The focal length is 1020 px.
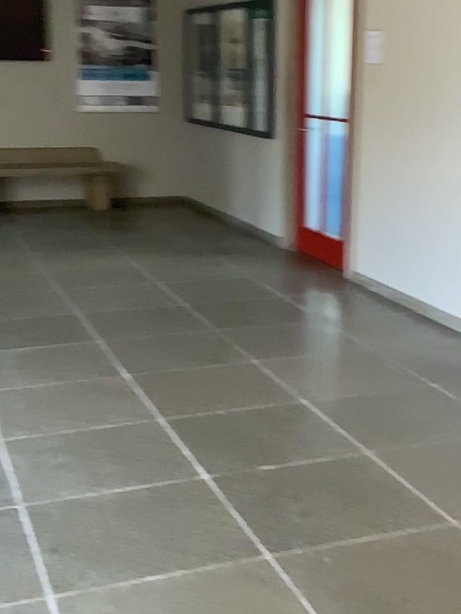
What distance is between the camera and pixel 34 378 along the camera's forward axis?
492cm

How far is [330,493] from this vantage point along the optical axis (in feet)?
12.1

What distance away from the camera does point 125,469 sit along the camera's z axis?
3895 mm

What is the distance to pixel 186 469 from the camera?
3.89m

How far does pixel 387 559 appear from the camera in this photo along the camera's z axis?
318 centimetres

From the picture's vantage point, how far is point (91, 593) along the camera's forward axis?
9.79 ft

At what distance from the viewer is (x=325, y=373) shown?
497 centimetres
